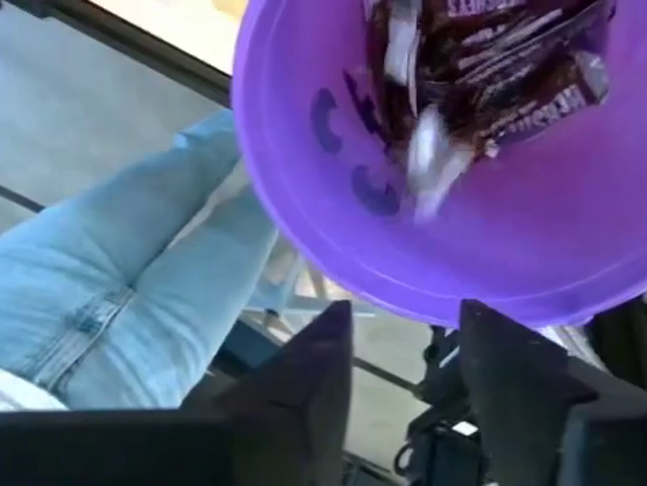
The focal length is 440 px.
**Question:** Out of the purple basket seen at [498, 203] and the surface at [23, 104], which is closer in?
**Answer:** the purple basket seen at [498, 203]

**Question:** Hey, which is nearer the camera, the surface at [473, 330] or the surface at [339, 161]?
**Answer:** the surface at [473, 330]

**Question:** Tell me how far into the scene the surface at [581, 212] sits, measured from the camera. [inches]
**Answer:** about 6.4 inches

**Question:** How far away from the viewer does the surface at [11, 207] sit? [inches]
**Answer:** about 79.0 inches

